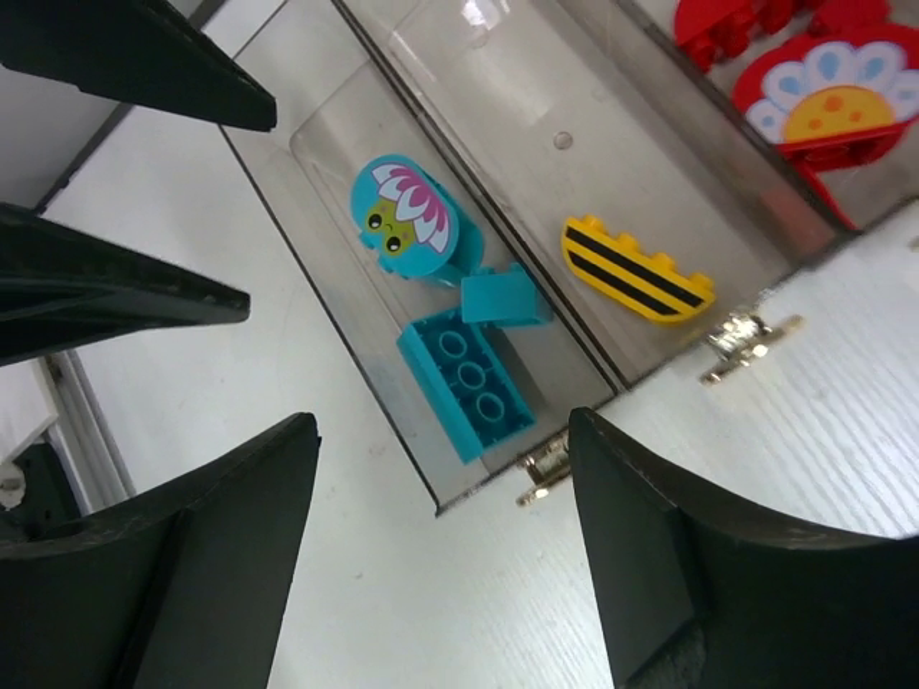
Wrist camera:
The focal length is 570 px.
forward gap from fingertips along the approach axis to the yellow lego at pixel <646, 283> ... 7 centimeters
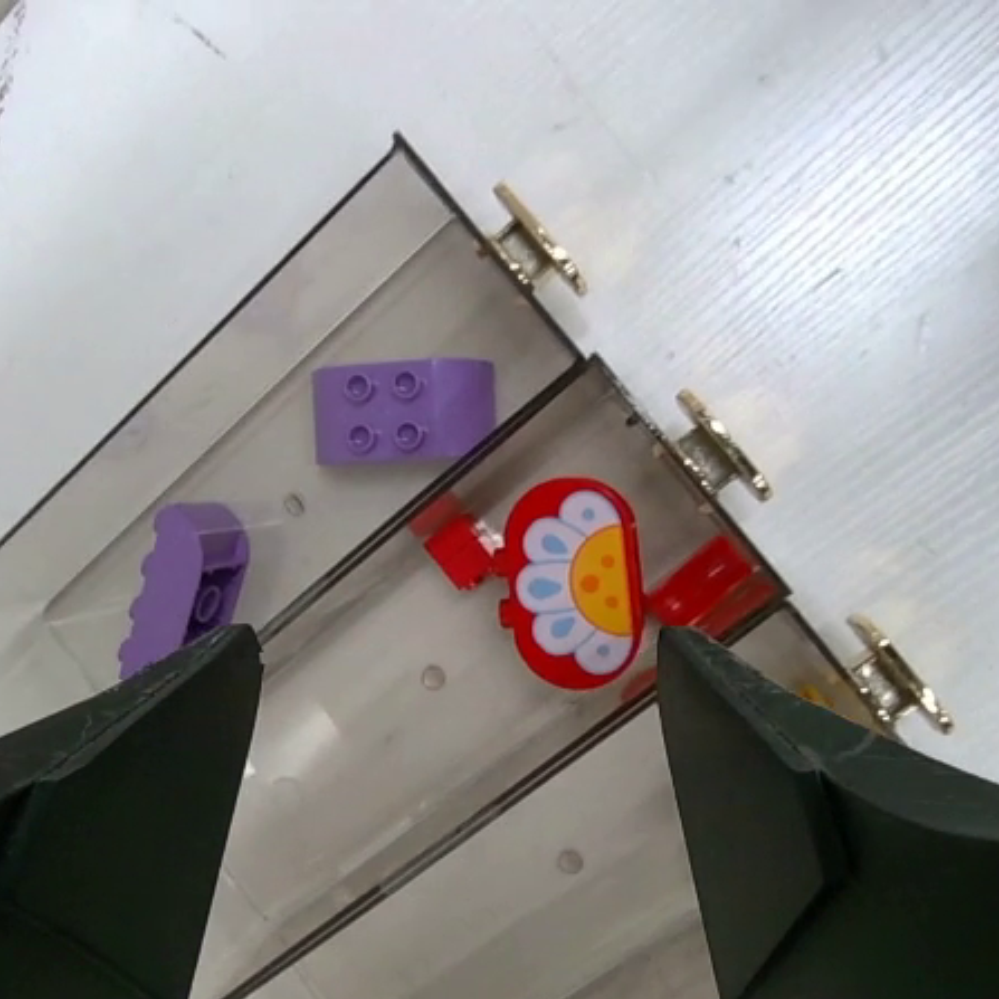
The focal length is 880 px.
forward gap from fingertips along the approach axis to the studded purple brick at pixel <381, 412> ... 13 centimeters
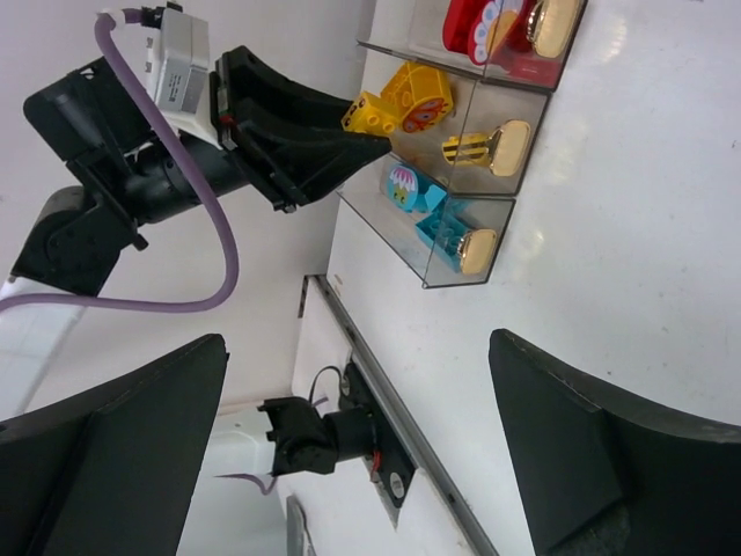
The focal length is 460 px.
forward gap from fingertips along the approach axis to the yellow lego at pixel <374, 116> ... 23 centimeters
